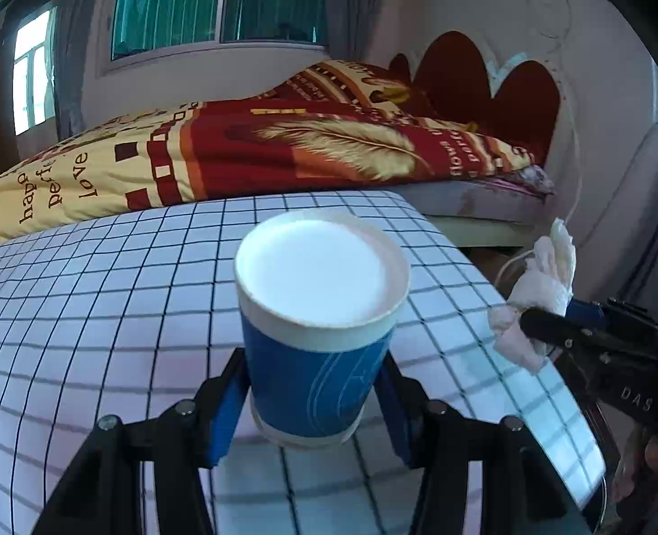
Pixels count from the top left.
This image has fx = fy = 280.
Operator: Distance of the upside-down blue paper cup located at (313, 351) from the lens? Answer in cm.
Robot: 6.7 centimeters.
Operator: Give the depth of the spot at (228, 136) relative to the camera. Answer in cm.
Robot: 41.4 centimeters.
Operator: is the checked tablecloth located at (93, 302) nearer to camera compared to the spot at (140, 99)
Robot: Yes.
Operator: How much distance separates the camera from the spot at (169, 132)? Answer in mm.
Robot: 401 millimeters.
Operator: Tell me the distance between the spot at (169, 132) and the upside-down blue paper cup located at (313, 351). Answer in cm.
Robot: 51.9 centimeters.
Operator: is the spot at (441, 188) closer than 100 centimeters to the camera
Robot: Yes.
